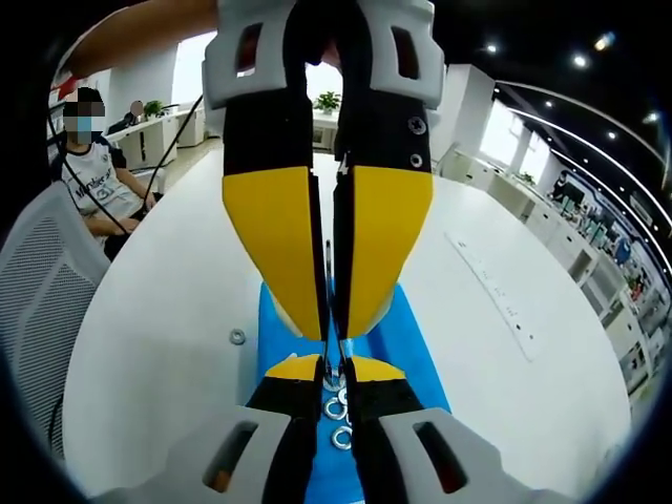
how far the table at (238, 336) from the container at (415, 348)
A) 15.2 centimetres B) 10.8 centimetres

A

Distance of the container at (415, 348) from camera < 40 centimetres?
A) No B) Yes

B

Could you work out the distance between the spot at (477, 254) and the spot at (218, 391)?
A) 83.0 centimetres B) 150.9 centimetres C) 25.1 centimetres D) 45.7 centimetres

D

what depth is the table at (238, 336) at
A) 11.7 centimetres B) 17.9 centimetres

B

The spot at (218, 391) vs the spot at (477, 254): is the first one nearer the camera?
A) No B) Yes

B

How much distance separates the camera from the spot at (512, 358)?
A) 20.2 centimetres B) 179.3 centimetres C) 41.8 centimetres D) 86.6 centimetres

A

